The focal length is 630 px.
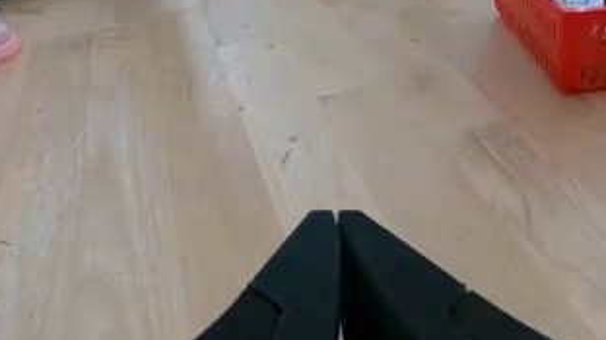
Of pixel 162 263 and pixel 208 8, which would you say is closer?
pixel 162 263

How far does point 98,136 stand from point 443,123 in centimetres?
20.1

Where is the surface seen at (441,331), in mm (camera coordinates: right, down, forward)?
(14, 16, 66)

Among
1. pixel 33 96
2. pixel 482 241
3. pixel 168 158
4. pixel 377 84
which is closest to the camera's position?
pixel 482 241

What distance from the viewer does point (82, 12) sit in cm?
54.4

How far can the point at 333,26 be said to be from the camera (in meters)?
0.47

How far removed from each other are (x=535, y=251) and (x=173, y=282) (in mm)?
152

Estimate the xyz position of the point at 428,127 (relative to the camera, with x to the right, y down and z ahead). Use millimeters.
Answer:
(69, -24, 351)

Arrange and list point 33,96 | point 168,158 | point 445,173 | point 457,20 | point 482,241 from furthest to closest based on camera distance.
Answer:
point 457,20 → point 33,96 → point 168,158 → point 445,173 → point 482,241

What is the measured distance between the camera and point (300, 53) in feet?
1.43

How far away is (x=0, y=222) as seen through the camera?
1.029ft

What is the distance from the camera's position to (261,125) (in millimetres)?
366

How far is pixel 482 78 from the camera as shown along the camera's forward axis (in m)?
0.39

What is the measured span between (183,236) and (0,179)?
0.12 m

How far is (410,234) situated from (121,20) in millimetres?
345

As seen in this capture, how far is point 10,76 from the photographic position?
17.67 inches

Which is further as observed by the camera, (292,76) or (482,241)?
(292,76)

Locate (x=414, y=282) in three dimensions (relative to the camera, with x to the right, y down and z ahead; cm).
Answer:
(1.3, 1.3, 7.7)

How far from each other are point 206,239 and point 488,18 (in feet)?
0.92

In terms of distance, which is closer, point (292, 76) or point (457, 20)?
point (292, 76)

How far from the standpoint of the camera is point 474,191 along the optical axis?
30.3 cm

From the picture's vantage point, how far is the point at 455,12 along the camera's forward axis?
469 mm

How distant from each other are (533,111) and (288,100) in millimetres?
141
